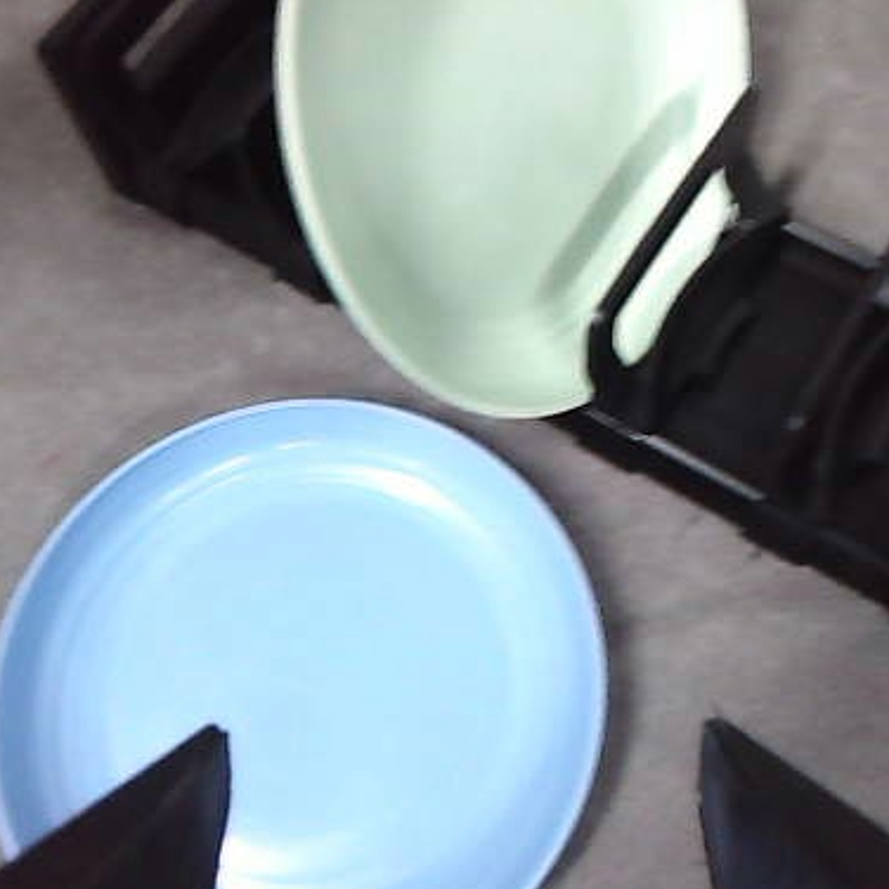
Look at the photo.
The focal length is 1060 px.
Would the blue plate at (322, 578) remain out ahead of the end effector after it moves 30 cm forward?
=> No
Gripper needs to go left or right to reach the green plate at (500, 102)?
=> Right
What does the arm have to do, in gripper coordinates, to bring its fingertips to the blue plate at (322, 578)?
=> 5 cm left, 9 cm down, 24 cm forward
